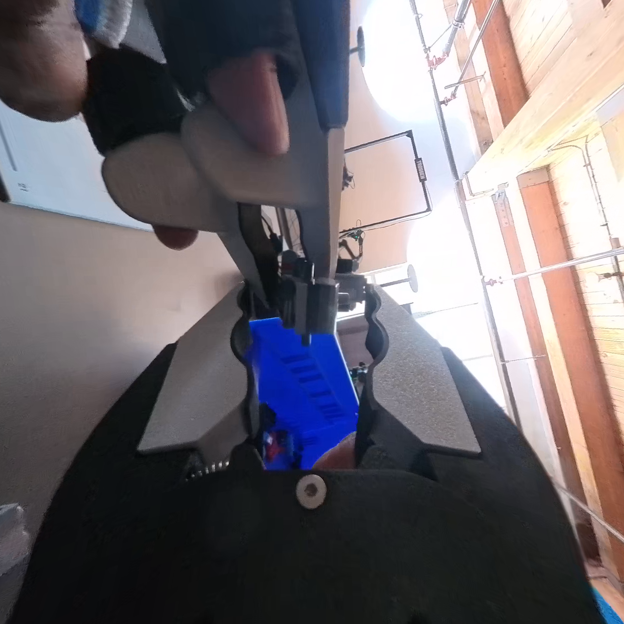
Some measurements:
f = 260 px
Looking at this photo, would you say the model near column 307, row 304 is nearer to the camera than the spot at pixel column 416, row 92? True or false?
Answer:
true
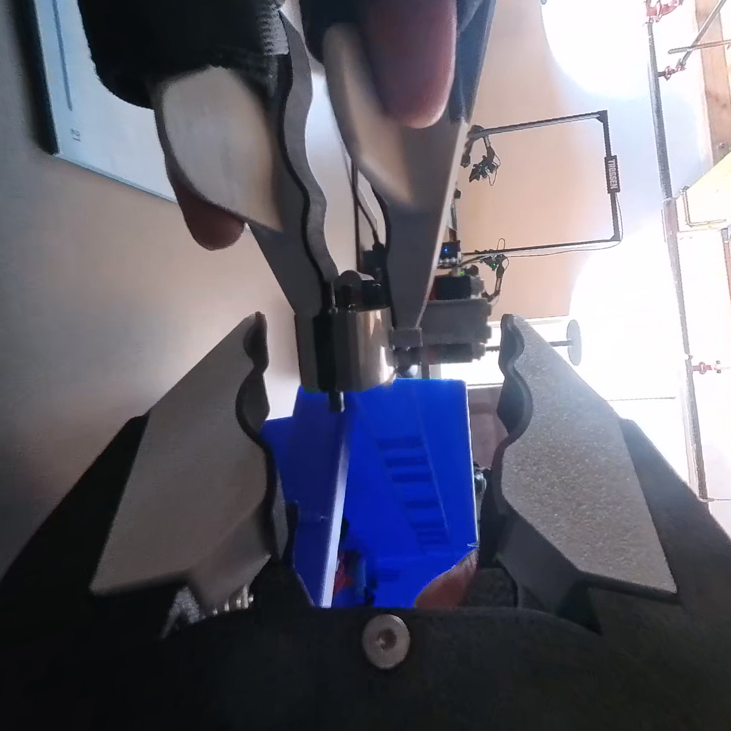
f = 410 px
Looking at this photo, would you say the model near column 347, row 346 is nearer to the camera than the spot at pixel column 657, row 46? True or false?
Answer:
true
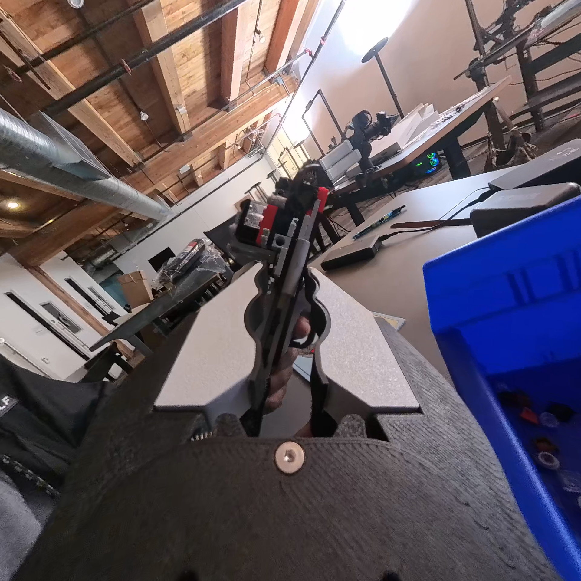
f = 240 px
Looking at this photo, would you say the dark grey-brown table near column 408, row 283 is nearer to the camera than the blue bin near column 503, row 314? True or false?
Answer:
false
